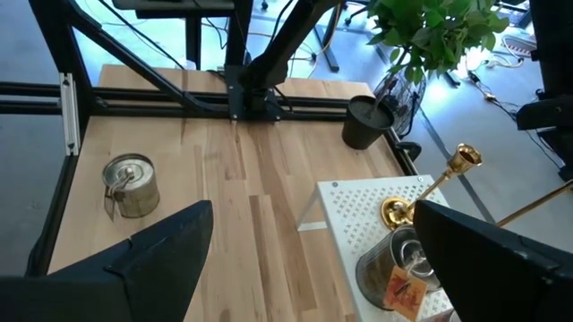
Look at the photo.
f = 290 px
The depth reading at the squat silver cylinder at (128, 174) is 46.4 cm.
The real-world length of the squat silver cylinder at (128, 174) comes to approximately 11.4 cm.
